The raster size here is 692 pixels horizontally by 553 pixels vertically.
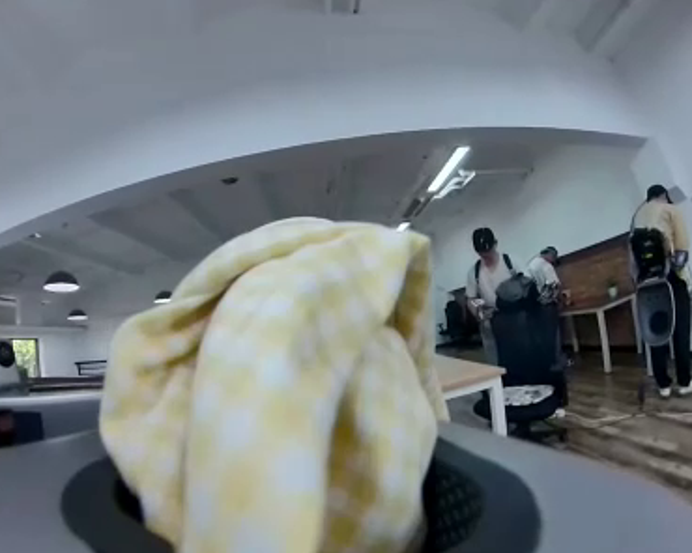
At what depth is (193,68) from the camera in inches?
57.14

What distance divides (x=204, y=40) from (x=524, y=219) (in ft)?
14.45

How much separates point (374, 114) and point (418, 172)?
315.6 centimetres

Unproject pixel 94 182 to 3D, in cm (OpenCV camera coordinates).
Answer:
(-151.5, -59.1, 127.4)

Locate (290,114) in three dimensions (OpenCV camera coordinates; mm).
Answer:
(-292, -916, 1442)

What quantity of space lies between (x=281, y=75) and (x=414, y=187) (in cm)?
365.8

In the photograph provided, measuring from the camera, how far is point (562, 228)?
10.679 ft

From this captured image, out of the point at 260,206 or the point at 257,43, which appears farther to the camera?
the point at 260,206

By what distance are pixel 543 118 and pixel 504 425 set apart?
6.163ft

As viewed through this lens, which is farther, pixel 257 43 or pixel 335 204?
pixel 335 204

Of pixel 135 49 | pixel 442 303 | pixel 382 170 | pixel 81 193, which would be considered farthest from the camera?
pixel 442 303

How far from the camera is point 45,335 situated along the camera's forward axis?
5158 millimetres

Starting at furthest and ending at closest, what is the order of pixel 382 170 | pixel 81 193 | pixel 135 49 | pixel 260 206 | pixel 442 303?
pixel 442 303
pixel 260 206
pixel 382 170
pixel 135 49
pixel 81 193

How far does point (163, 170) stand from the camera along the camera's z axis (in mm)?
1325

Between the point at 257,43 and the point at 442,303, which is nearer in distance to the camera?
the point at 257,43

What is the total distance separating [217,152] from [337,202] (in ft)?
11.11

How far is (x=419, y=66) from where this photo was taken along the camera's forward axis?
1580 millimetres

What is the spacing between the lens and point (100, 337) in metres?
5.56

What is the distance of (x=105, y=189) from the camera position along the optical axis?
1274 mm

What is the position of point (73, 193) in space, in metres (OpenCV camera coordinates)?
(-1.681, -0.535, 1.249)

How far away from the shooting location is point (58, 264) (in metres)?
4.14

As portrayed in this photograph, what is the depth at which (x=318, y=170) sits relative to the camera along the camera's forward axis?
3961 mm

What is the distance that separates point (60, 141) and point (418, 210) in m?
4.43
